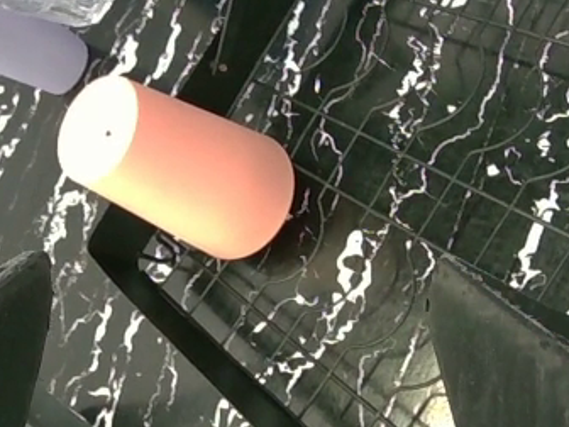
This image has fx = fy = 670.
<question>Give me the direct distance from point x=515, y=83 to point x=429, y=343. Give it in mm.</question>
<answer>155 mm</answer>
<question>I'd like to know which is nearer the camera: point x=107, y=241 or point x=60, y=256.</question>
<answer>point x=107, y=241</answer>
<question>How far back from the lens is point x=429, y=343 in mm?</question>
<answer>372 mm</answer>
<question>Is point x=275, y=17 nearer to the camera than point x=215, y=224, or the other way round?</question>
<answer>point x=215, y=224</answer>
